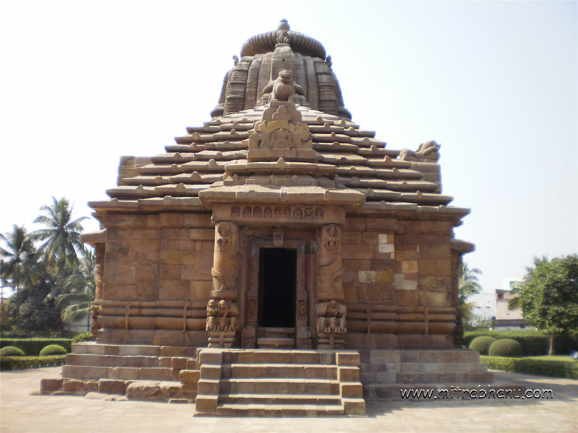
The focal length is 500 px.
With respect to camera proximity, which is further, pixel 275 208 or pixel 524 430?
pixel 275 208

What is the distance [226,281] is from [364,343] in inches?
150

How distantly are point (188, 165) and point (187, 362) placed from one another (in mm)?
5869

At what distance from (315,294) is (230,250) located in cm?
226

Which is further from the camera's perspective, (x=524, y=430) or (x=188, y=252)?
(x=188, y=252)

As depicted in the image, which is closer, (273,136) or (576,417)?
(576,417)

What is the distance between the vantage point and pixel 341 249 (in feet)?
38.4

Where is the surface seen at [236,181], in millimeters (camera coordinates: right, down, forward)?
(-1276, -848, 12195)

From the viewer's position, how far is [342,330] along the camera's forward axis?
36.1 ft

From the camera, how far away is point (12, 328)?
1684 inches

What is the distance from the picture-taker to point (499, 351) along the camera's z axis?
24.0m

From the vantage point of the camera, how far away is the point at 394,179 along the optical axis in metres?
14.6

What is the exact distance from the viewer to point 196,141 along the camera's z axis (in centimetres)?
1614

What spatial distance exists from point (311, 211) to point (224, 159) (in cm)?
442

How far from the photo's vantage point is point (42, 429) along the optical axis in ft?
26.1

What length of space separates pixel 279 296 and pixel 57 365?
11335mm

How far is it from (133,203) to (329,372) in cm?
672

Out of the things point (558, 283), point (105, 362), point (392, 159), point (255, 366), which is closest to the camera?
point (255, 366)

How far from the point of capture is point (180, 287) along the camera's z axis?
12516mm

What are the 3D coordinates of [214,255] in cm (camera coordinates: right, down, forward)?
(-173, 89, 1155)

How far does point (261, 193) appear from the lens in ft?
36.7

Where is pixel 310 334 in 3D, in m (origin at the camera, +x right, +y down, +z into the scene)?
(0.49, 2.72, 11.54)

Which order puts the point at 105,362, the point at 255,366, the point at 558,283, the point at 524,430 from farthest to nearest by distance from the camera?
the point at 558,283 > the point at 105,362 > the point at 255,366 > the point at 524,430
